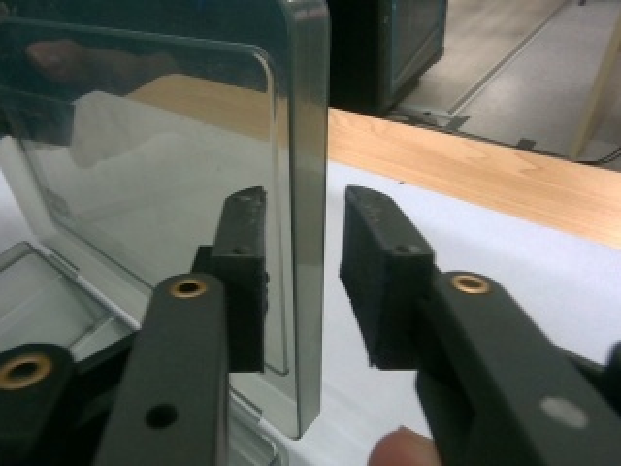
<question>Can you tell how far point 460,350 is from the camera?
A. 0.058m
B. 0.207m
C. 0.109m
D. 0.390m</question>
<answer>A</answer>
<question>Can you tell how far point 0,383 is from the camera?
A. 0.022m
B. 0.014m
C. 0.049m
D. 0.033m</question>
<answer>C</answer>
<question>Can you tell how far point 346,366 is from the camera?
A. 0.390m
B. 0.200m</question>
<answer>B</answer>
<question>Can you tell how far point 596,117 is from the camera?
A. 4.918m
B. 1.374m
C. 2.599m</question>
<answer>B</answer>
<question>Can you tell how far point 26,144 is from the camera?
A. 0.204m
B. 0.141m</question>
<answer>A</answer>
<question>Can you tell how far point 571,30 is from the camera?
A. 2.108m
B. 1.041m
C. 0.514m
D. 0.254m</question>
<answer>A</answer>
